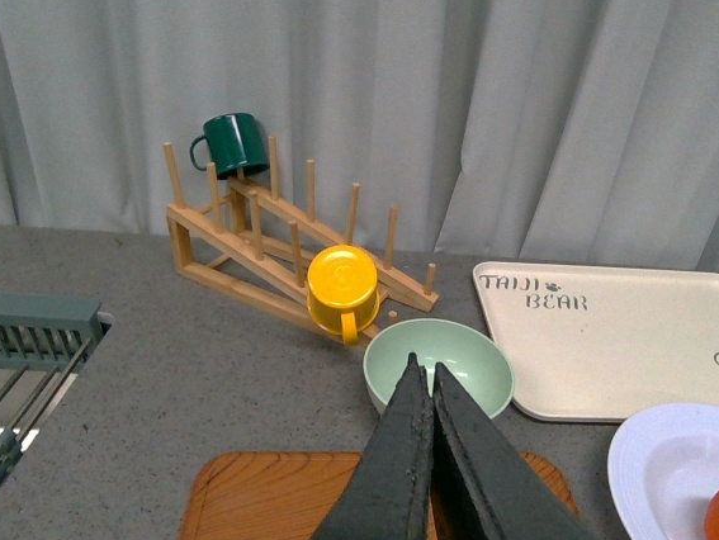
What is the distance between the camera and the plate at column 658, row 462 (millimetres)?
421 mm.
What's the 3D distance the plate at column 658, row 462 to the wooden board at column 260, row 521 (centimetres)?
33.6 cm.
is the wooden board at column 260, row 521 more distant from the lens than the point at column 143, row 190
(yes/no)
No.
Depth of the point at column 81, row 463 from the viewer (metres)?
0.421 m.
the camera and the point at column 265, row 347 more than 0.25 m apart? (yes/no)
Yes.
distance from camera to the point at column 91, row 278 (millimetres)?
655 mm.
